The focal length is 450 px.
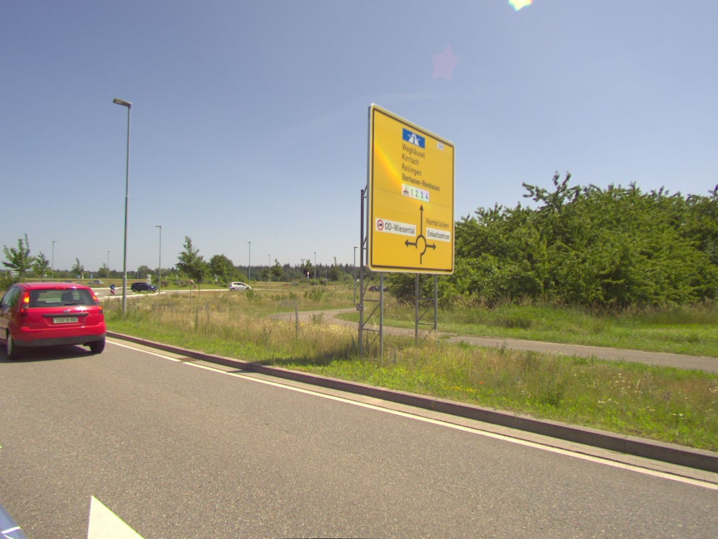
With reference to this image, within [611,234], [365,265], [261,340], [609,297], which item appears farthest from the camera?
[611,234]

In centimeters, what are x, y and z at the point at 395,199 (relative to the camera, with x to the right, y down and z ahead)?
(70, -134, 889)

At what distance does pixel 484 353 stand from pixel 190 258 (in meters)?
29.8

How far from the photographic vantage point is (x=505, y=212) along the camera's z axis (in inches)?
949

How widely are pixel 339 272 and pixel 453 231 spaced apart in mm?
61811

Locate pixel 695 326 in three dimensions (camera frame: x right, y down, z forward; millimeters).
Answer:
(15307, 2506, 21505)

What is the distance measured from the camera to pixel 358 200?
8762 mm

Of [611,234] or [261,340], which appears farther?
[611,234]

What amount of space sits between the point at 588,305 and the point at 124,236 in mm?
18605

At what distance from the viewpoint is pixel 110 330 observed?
7.86m

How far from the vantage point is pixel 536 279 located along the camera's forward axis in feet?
65.1

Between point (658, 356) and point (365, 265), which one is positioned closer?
point (365, 265)

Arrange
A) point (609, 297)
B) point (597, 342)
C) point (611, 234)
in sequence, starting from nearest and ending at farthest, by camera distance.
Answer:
point (597, 342) < point (609, 297) < point (611, 234)

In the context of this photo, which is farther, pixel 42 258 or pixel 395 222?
pixel 42 258

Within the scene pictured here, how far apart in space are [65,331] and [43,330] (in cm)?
37

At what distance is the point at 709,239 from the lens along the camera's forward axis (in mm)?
29567

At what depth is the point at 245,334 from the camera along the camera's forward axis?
11711 millimetres

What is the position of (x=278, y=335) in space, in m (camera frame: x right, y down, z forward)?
(-2.05, 1.62, 11.21)

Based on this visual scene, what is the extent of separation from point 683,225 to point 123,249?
31070 millimetres

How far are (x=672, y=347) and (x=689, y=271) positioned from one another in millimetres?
13141

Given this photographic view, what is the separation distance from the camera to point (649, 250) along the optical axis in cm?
2320

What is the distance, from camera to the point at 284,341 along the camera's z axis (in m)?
10.9

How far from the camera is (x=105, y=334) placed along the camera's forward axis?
777cm
